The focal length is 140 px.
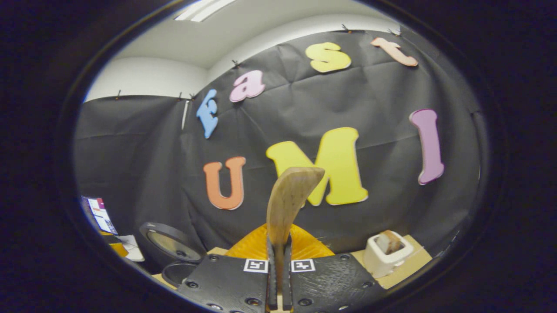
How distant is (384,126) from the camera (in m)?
0.364

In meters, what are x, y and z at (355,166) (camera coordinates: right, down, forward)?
(0.264, -0.013, 0.421)

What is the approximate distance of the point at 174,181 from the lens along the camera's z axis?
0.917 m

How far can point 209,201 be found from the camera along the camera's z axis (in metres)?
0.794

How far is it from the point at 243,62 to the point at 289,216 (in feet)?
3.576

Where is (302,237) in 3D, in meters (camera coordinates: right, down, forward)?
(0.022, 0.063, 0.105)

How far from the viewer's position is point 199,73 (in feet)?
4.584

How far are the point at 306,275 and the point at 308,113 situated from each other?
55.4 centimetres

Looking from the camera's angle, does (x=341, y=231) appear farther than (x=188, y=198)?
No

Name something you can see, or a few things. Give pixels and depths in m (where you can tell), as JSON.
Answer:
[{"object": "holder", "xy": [385, 256]}, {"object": "spoon handle", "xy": [289, 196], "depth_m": 0.091}, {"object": "cooker lid", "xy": [171, 241]}]

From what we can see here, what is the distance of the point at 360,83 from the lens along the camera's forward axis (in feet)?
1.308

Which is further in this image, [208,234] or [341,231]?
[208,234]

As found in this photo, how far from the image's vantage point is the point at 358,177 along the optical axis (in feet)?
1.367

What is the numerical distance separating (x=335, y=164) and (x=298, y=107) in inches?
11.65

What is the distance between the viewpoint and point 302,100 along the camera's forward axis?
0.517 metres

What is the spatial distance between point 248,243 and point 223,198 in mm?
691

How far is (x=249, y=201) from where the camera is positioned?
64.2cm
